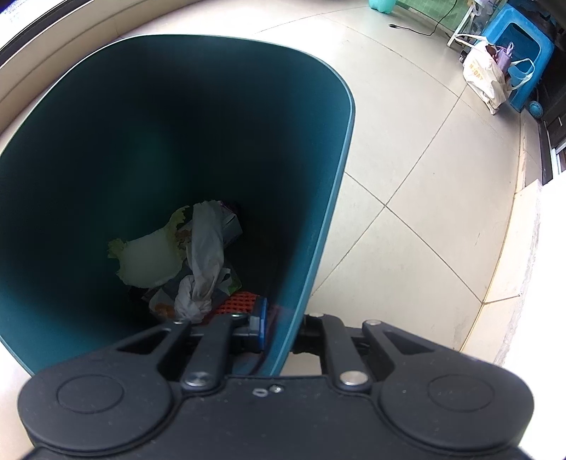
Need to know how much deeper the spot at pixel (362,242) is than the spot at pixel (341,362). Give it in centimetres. 31.9
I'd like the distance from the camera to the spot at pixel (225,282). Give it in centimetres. 28.8
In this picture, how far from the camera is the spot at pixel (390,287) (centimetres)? 36.0
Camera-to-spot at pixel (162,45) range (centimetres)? 13.8
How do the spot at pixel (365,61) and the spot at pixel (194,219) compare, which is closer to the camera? spot at pixel (194,219)
